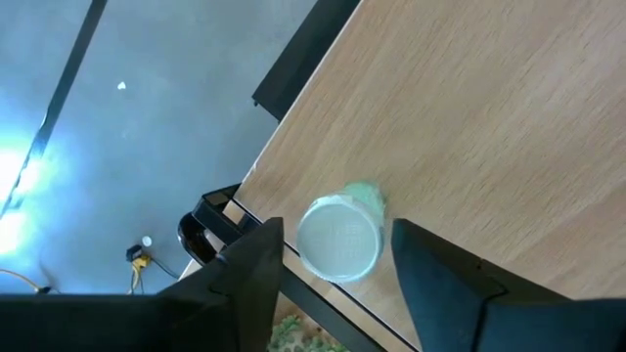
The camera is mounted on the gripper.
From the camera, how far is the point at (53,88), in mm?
1436

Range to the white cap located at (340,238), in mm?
96

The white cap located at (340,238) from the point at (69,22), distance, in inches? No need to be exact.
71

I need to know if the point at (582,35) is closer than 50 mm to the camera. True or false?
False

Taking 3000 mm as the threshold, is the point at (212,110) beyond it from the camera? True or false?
False

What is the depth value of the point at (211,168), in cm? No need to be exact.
124

